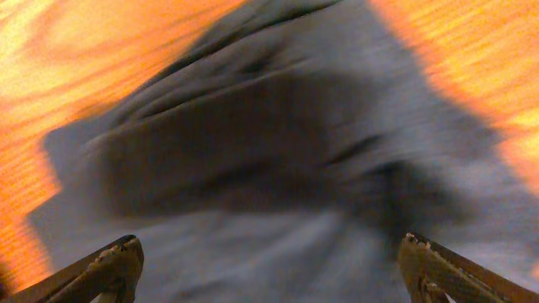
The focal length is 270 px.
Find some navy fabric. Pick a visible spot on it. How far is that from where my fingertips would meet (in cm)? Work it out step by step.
Where the fingertips would meet: pixel (269, 248), depth ≈ 9.5 cm
Navy fabric: pixel (287, 151), depth ≈ 19.8 cm
Ahead = object depth - fingertip depth = 19.8 - 9.5 = 10.3 cm
Right of the fingertips ≈ 1.2 cm
Down from the fingertips ≈ -3.4 cm
Straight-line distance = √(ahead² + right² + down²) = √(10.3² + 1.2² + (-3.4)²) = 10.9 cm
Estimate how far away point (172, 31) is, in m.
0.206
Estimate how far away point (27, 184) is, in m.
0.209
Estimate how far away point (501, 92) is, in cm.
18.9
